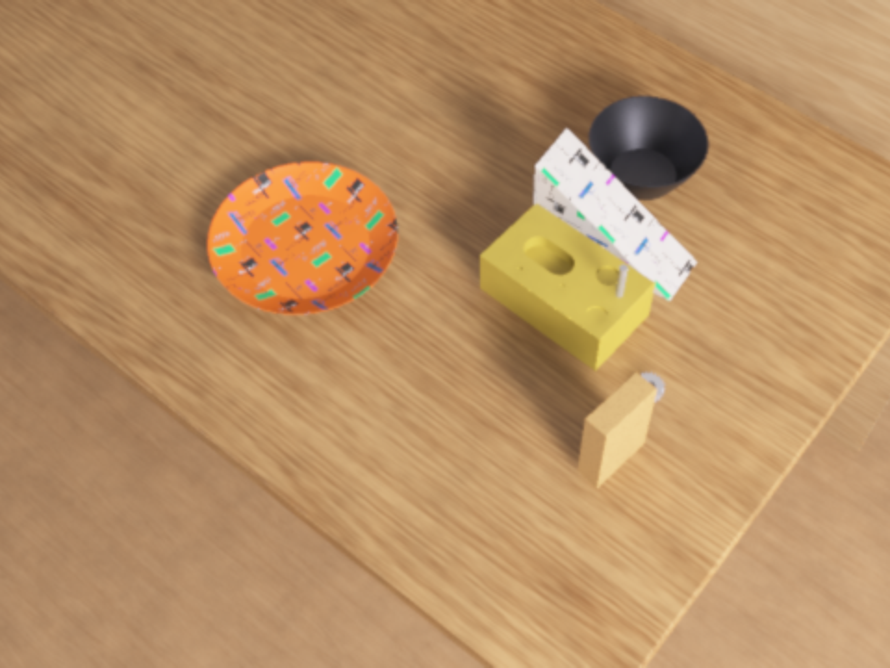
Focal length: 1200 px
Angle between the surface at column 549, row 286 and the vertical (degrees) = 90
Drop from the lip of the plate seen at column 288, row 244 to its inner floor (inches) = 0.7
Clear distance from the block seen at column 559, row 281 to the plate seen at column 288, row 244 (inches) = 3.8
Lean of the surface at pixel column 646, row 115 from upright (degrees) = 25
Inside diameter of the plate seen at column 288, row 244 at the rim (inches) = 7.9
